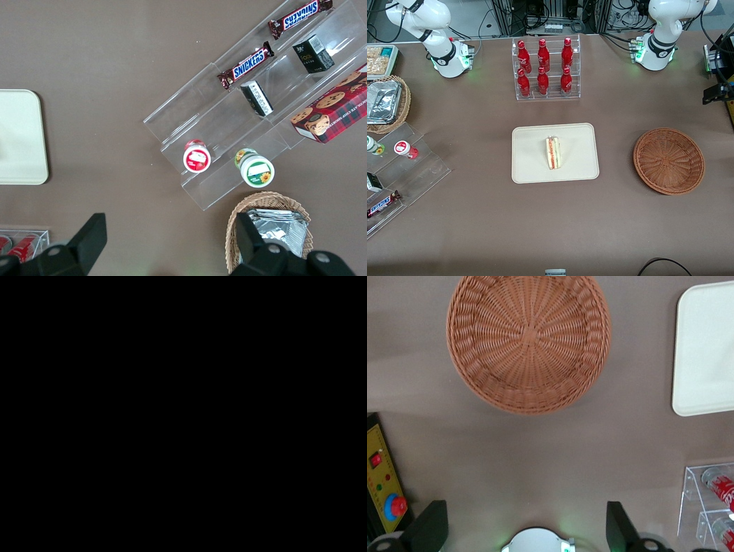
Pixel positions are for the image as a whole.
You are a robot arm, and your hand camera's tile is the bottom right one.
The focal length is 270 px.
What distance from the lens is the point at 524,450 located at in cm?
63.1

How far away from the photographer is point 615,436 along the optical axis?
0.628 meters

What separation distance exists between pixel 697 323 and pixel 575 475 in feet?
1.385

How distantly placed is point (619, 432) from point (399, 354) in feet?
1.626

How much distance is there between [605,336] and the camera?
48.6 cm

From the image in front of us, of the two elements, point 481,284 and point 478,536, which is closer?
point 481,284

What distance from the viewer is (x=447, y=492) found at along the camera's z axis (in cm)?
66.6

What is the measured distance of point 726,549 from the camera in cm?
62.2

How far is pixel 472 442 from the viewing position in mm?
618

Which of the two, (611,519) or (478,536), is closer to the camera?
(611,519)

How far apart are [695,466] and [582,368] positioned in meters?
0.395

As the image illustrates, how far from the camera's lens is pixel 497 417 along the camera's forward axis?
1.959ft

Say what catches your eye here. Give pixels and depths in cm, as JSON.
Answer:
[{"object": "black control box", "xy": [376, 478], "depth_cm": 54.8}, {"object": "reddish-brown woven basket", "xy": [529, 329], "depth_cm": 51.7}, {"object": "cream tray", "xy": [715, 352], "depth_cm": 56.5}]

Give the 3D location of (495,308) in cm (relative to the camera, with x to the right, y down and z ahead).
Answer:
(-10.2, -19.6, 50.3)

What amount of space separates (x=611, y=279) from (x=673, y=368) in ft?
0.725

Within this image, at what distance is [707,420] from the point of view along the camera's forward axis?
62.3 cm

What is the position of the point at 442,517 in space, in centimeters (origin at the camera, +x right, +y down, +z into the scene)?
(-5.8, 5.5, 14.3)

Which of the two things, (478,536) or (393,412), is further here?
(478,536)
